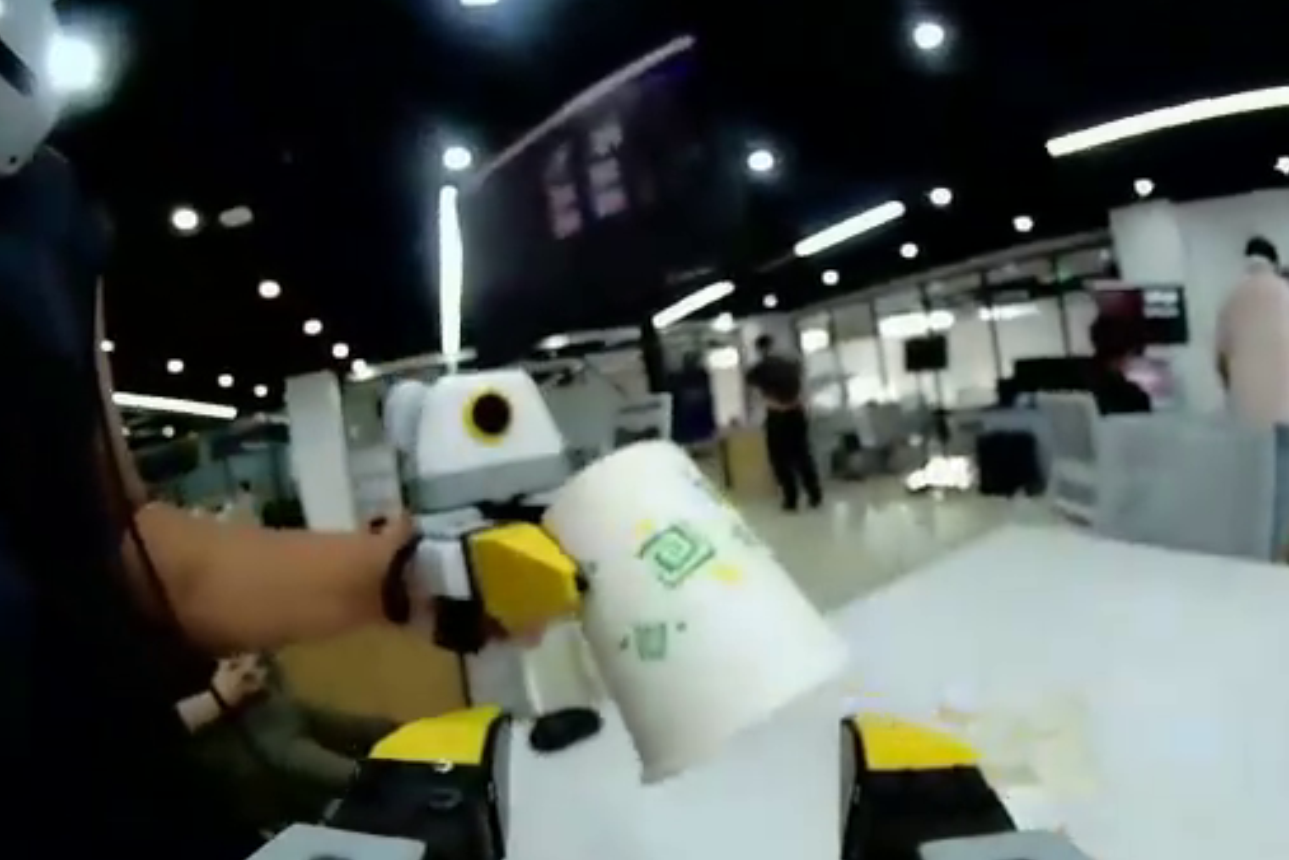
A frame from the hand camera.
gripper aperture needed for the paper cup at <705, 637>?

About 5.4 cm.

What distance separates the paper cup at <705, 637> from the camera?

About 12.6 cm.

